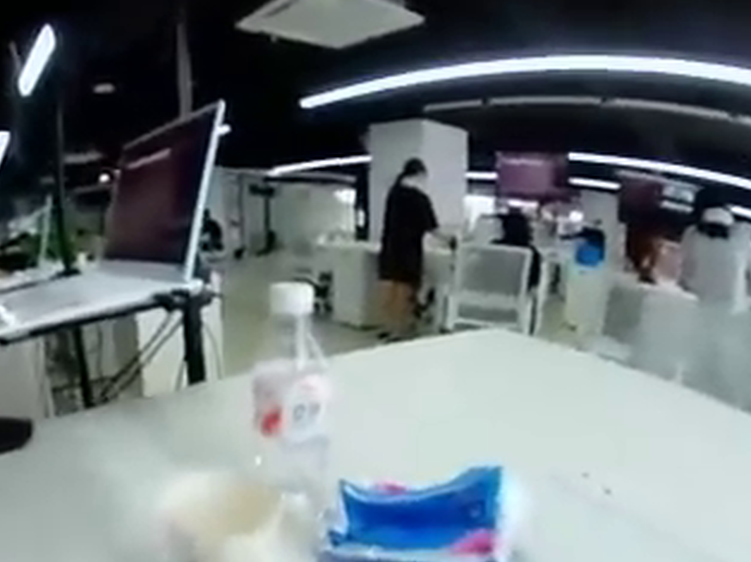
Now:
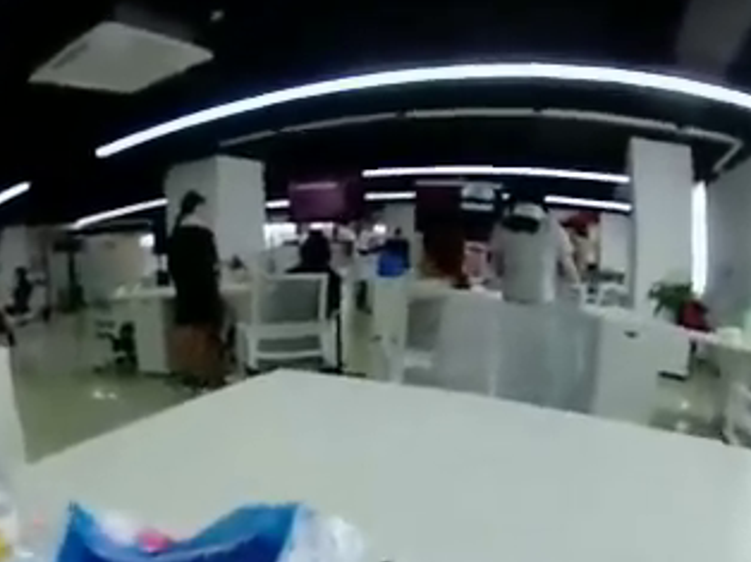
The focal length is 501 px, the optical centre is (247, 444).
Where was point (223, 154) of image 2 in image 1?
[427, 118]
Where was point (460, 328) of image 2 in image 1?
[654, 325]
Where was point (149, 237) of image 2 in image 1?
[349, 192]
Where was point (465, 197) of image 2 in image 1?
[666, 195]
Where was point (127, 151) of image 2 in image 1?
[332, 105]
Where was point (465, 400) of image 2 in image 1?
[661, 385]
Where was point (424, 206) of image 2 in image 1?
[626, 198]
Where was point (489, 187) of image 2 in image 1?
[687, 189]
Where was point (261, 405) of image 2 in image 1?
[474, 354]
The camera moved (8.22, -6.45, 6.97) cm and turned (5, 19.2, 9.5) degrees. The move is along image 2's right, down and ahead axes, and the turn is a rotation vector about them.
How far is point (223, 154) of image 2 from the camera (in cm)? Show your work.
Match in image 1: (427, 118)
Lens distortion: too large to triangulate
Depth: about 512.6 cm
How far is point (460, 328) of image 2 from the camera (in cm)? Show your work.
Match in image 1: (654, 325)
Lens distortion: too large to triangulate
Depth: about 118.4 cm
